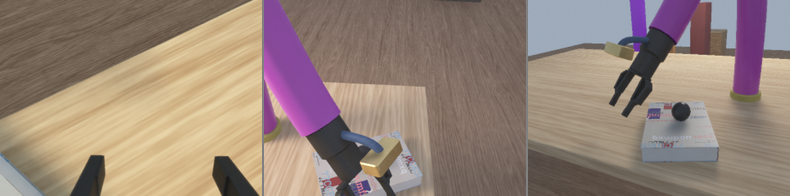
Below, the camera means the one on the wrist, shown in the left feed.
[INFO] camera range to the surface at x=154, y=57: 8.2 inches
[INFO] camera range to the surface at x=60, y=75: 36.6 inches
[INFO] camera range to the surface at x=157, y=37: 39.3 inches
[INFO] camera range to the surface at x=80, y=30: 40.3 inches
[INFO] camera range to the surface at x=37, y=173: 6.7 inches
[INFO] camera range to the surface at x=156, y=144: 6.9 inches
